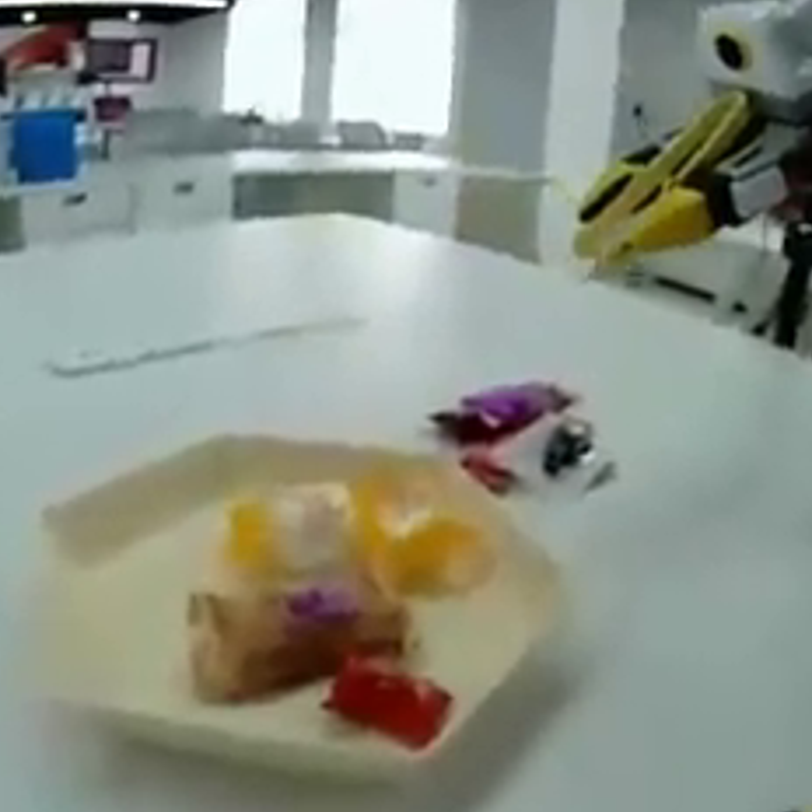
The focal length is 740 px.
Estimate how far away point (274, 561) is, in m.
0.302
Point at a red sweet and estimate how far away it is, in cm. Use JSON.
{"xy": [397, 705], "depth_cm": 23.8}
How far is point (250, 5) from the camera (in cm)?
541.0
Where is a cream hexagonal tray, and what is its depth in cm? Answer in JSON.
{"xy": [141, 533], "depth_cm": 33.6}
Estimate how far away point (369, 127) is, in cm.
452.4
